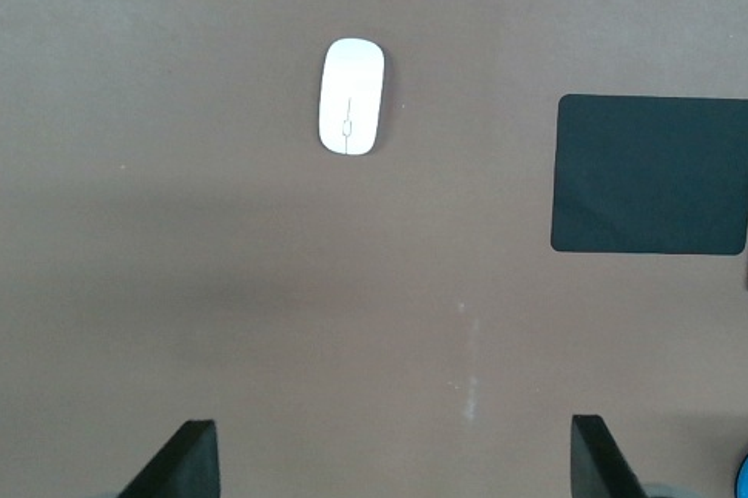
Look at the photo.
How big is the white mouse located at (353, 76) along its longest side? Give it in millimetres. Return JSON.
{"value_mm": 111}
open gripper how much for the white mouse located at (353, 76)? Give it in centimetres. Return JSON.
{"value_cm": 6}
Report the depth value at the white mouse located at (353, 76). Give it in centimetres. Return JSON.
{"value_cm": 58}
